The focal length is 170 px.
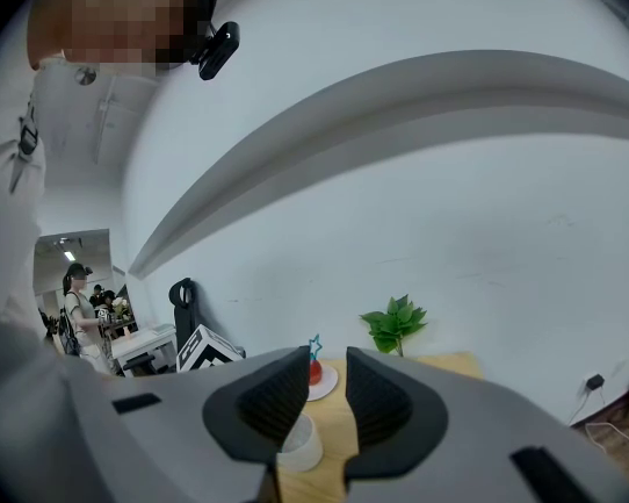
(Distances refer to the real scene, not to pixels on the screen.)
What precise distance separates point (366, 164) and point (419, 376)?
0.523 m

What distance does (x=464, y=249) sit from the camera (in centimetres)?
36.6

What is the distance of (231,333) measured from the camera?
863 mm

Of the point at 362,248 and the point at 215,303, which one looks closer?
the point at 362,248

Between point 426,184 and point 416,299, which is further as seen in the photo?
point 416,299

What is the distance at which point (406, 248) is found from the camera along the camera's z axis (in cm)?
43.9

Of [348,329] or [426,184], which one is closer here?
[426,184]

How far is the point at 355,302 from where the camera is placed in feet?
1.705

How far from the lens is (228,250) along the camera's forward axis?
0.784 metres

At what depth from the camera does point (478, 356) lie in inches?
13.43

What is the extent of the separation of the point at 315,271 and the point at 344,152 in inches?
15.21

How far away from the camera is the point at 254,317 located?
0.747 meters

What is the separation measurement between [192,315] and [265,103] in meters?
0.979

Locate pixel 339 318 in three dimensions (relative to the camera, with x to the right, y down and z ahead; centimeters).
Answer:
(8.1, 22.3, 55.0)

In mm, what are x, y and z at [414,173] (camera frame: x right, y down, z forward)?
(267, -214, 410)

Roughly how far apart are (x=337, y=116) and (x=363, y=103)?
0.085 meters

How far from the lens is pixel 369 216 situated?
0.479m
